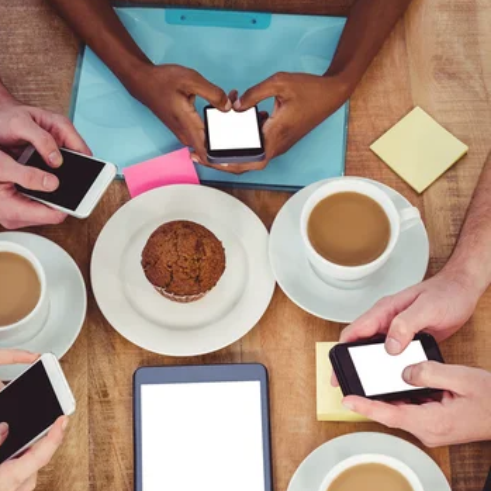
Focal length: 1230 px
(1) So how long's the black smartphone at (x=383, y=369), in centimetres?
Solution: 10.7 centimeters.
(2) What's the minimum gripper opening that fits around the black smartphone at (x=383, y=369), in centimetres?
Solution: 6.2 centimeters.
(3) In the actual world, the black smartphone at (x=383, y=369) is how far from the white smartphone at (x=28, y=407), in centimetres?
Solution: 34.6 centimeters.
